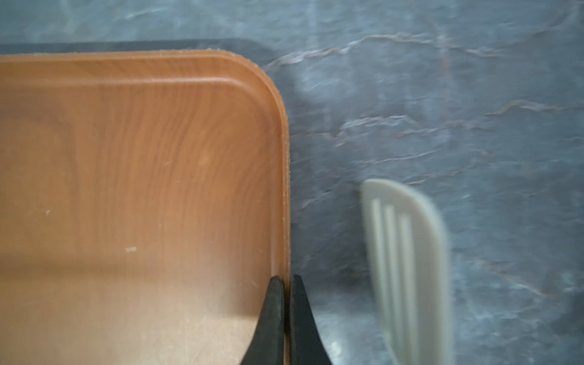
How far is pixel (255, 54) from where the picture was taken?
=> 10.6 cm.
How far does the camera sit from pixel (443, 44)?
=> 10.5 cm.
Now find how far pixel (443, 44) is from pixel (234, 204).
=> 13.1 cm.
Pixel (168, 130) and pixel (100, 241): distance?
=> 6.2 cm.
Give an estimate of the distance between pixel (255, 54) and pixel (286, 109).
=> 3.1 cm.
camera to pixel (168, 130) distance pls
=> 10.3 cm.
